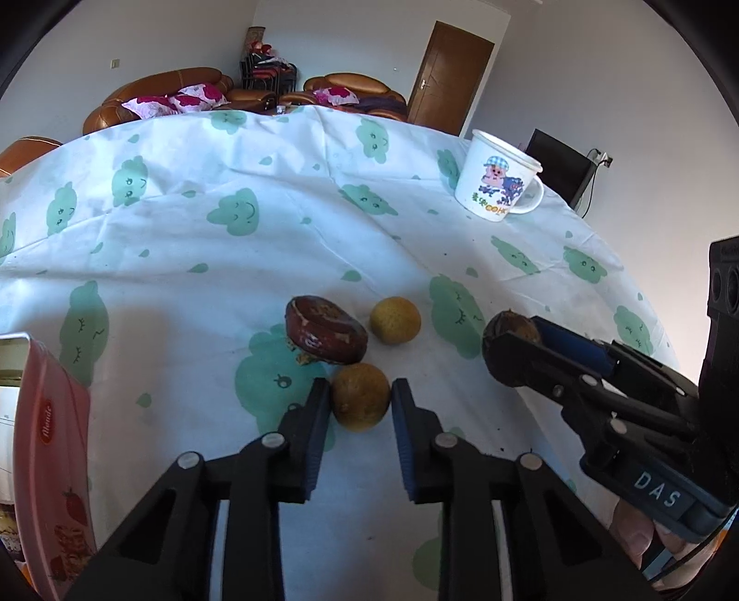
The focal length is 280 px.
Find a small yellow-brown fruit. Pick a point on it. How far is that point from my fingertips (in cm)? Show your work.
Where the fingertips would meet: pixel (361, 390), depth ≈ 13.1 cm
Small yellow-brown fruit: pixel (360, 389), depth ≈ 11.0 cm
Ahead = object depth - fingertip depth = 11.0 - 13.1 = -2.1 cm
Right of the fingertips ≈ 0.0 cm
Down from the fingertips ≈ -0.6 cm
Total distance = √(ahead² + right² + down²) = √((-2.1)² + 0.0² + (-0.6)²) = 2.2 cm
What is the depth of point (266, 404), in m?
0.118
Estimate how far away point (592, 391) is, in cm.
7.2
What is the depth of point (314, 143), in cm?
26.7
